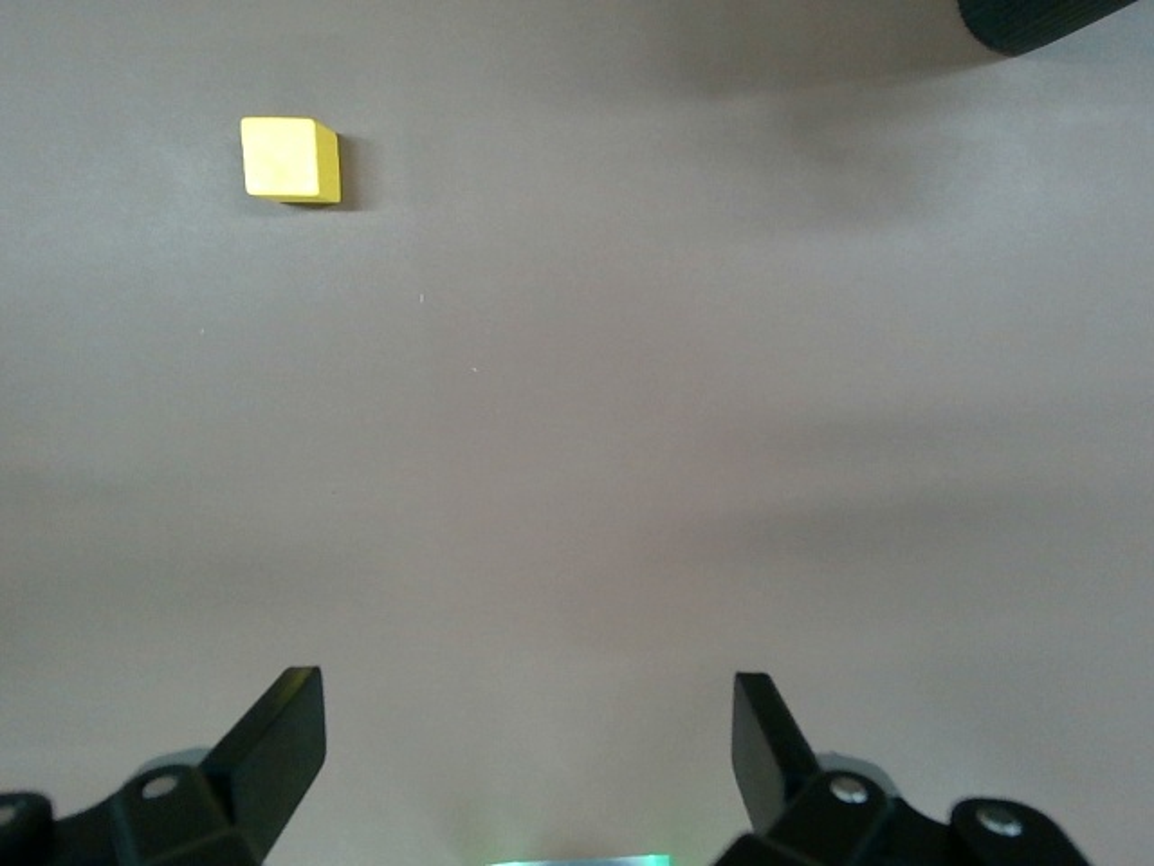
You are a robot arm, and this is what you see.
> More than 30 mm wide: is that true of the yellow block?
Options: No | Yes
Yes
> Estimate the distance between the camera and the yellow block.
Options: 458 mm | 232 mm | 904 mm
458 mm
